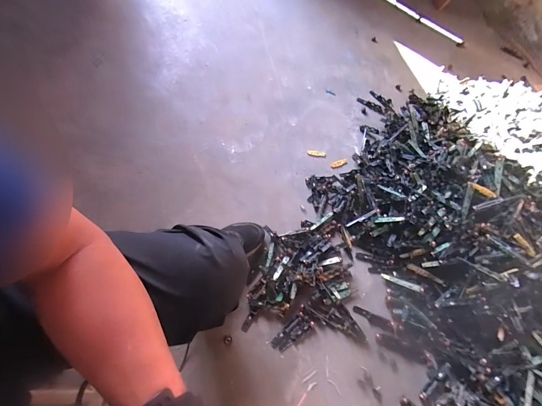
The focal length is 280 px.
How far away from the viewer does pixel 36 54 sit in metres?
1.13

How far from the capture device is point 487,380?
2.083ft

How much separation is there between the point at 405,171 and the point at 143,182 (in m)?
0.78

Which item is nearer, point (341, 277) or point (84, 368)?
point (84, 368)

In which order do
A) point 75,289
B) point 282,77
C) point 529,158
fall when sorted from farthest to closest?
point 282,77
point 529,158
point 75,289

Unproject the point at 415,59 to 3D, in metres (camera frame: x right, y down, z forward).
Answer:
(0.560, -0.556, 1.085)

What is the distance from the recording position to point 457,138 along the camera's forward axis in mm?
832

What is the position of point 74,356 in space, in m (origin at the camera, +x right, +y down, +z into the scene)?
(-0.168, 0.131, 0.240)

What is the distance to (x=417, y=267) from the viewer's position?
0.76 metres

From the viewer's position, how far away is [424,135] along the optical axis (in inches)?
34.99

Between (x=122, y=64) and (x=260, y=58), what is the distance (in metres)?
0.54

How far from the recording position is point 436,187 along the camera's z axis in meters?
0.77

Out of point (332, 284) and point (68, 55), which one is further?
point (68, 55)

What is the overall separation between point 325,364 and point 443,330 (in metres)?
0.31

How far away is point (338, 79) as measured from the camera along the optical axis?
1.04 m

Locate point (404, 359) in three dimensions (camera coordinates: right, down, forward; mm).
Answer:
(328, 385, 691)

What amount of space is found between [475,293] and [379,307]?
231 millimetres

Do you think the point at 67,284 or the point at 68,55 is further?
the point at 68,55

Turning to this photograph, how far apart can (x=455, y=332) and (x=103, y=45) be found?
1.50 metres

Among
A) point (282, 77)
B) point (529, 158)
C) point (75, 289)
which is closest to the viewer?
point (75, 289)

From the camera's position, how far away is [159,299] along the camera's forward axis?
0.954 ft

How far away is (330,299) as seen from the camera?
0.72m

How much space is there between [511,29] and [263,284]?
141.0 cm
